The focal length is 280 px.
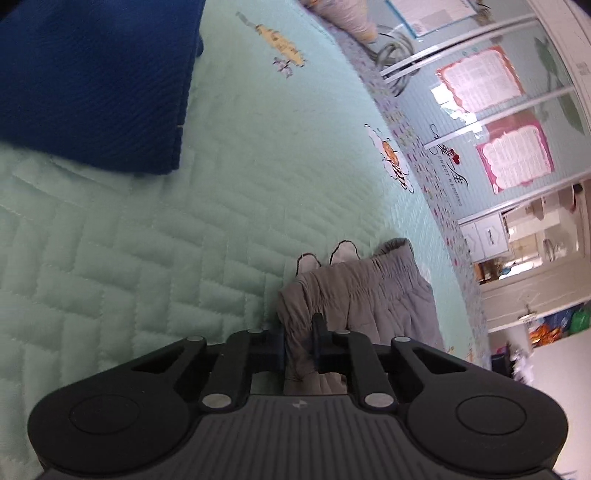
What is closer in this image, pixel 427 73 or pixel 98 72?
pixel 98 72

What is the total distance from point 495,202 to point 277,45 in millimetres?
2299

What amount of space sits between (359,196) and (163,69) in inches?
9.66

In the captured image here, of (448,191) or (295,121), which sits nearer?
(295,121)

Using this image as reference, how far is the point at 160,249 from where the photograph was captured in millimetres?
108

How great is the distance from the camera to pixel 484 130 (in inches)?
64.72

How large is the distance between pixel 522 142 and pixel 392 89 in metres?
1.153

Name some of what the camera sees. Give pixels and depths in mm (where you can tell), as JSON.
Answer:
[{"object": "mint quilted bedspread", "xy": [147, 240], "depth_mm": 105}, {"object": "dark blue knitted garment", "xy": [92, 74]}, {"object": "pillow", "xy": [347, 18]}]

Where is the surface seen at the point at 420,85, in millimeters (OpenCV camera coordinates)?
(955, -1335, 1718)

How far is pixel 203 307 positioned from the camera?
118 mm

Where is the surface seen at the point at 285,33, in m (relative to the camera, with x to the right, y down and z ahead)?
(-0.021, -0.336, 0.316)

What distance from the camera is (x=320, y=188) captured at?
0.771ft

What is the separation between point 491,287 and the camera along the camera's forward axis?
281.1 centimetres

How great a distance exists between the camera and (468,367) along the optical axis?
68 millimetres

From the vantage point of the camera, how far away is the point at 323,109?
0.308 m

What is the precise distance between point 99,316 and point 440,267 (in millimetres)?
597

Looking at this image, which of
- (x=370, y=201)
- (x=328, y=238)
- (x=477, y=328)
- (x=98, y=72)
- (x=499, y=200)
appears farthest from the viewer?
(x=499, y=200)

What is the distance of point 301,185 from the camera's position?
0.214 metres
